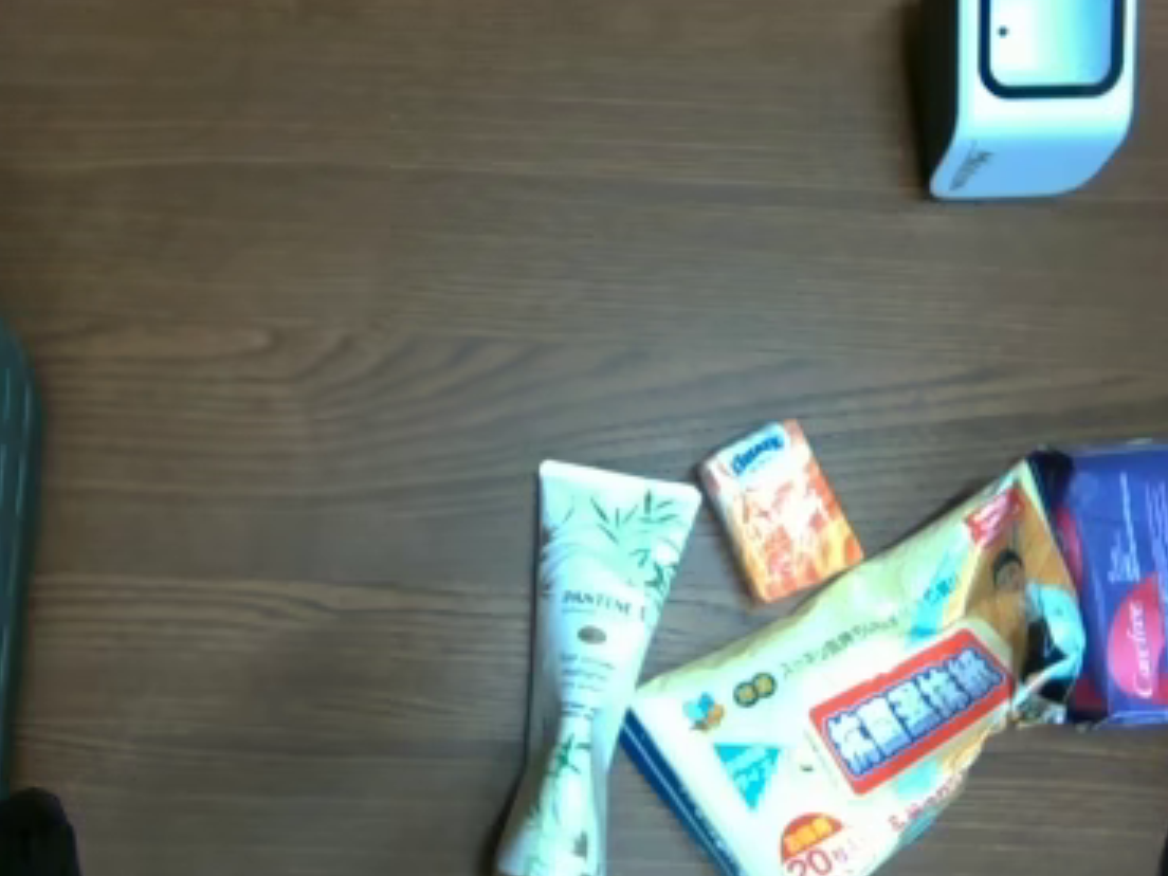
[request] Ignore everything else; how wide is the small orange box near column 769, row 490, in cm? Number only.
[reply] 5
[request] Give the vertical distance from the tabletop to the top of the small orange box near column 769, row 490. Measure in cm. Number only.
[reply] 3
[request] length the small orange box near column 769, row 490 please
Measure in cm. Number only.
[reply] 7
